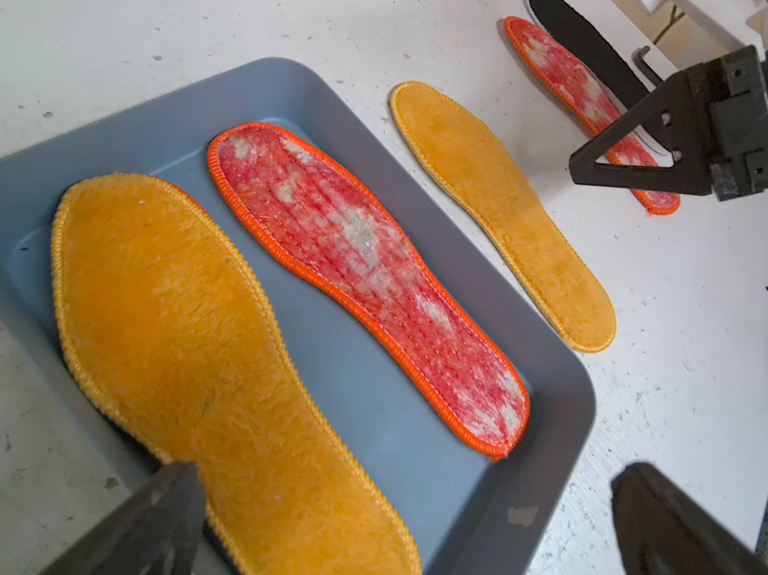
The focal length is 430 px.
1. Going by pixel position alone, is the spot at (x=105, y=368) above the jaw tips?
yes
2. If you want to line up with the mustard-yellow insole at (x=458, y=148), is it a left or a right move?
right
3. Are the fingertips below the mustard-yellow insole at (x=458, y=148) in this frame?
yes
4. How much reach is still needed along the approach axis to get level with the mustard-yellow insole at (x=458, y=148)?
26.7 centimetres
